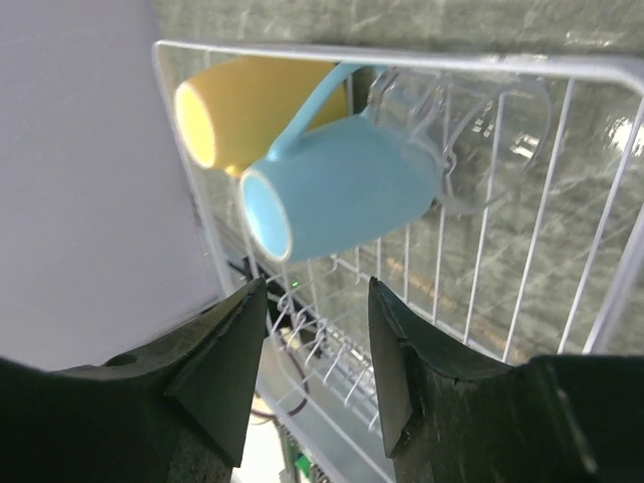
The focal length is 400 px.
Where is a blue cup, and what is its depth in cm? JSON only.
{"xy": [332, 186], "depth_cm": 21.6}
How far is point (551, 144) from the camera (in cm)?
21.2
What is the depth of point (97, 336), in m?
0.772
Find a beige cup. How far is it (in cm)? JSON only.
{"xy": [235, 106], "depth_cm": 24.9}
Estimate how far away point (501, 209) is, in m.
0.253
